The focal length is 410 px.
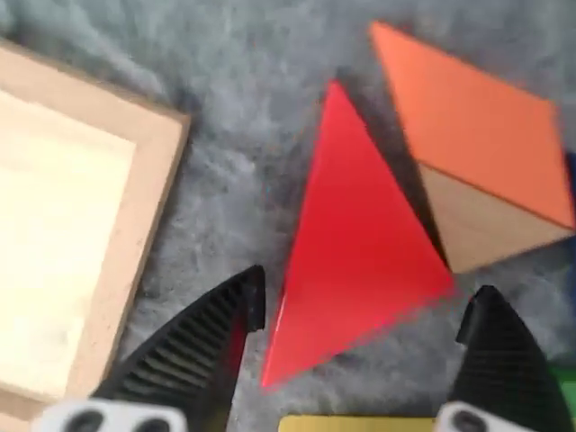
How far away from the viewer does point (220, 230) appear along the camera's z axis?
0.400 feet

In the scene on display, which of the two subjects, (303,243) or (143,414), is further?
(303,243)

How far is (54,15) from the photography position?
0.103m

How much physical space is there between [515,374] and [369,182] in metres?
0.052

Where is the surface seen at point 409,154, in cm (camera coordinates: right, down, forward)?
(3.5, -1.6, 11.3)

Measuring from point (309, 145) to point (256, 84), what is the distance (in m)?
0.022

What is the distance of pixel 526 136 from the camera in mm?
102

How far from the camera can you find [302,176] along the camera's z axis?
0.116 metres

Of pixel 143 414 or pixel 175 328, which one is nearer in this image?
pixel 143 414

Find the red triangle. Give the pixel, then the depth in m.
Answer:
(351, 244), 0.107 m

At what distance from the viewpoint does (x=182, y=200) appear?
0.119 metres

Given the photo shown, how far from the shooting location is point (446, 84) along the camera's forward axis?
0.099 metres

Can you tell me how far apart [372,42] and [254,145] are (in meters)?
0.040

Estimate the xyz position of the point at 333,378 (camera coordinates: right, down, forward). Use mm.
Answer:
(17, 56, 138)

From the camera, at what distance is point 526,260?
0.122 meters

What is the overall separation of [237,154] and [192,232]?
28 mm

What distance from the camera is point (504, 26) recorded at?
0.333ft

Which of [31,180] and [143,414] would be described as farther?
[31,180]
